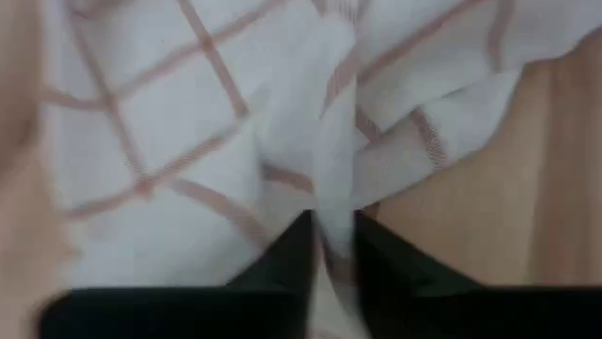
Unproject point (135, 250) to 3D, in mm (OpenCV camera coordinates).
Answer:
(-76, 37, 143)

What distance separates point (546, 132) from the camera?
142mm

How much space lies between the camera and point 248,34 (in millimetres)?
150

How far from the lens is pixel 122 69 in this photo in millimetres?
159

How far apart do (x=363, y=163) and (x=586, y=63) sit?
11.8cm

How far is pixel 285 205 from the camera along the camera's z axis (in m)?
0.134

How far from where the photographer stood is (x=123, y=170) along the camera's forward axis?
15.1 cm

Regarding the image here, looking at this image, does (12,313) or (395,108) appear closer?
(395,108)

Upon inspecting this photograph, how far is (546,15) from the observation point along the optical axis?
0.426 feet

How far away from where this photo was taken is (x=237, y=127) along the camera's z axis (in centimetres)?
14.3

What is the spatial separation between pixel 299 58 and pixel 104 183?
0.111 m

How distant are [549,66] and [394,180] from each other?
0.092 metres

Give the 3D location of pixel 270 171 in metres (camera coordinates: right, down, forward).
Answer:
(-0.013, 0.001, 0.136)

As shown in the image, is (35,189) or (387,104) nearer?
(387,104)

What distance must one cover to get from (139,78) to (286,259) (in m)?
0.135

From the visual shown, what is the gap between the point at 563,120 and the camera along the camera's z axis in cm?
14.2

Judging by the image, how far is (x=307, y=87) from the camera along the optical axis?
0.447ft

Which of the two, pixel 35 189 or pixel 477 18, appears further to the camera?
pixel 35 189

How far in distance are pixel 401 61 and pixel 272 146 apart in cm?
6.5

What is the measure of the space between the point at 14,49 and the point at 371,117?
19.6cm

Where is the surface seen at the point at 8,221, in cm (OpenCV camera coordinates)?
(-16.1, 2.9, 17.1)
